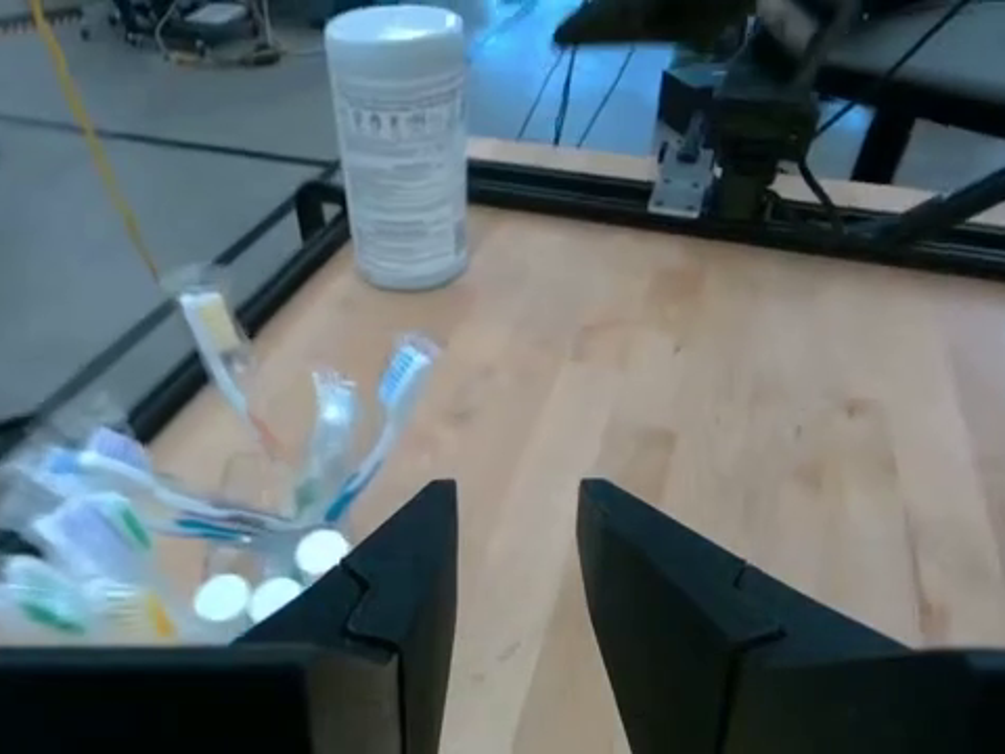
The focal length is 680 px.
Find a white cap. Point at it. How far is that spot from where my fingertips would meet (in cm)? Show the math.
Where the fingertips would meet: at (514, 502), depth ~ 11.0 cm
White cap: at (327, 541), depth ~ 29.2 cm
Forward = object depth - fingertip depth = 29.2 - 11.0 = 18.2 cm
Right of the fingertips ~ -6.3 cm
Down from the fingertips ~ 4.9 cm
Straight-line distance = sqrt(forward**2 + right**2 + down**2) = sqrt(18.2**2 + (-6.3)**2 + 4.9**2) = 19.9 cm
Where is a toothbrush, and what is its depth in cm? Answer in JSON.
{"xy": [407, 373], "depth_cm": 27.0}
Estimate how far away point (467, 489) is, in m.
0.435
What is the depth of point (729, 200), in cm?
64.5
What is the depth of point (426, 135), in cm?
51.7
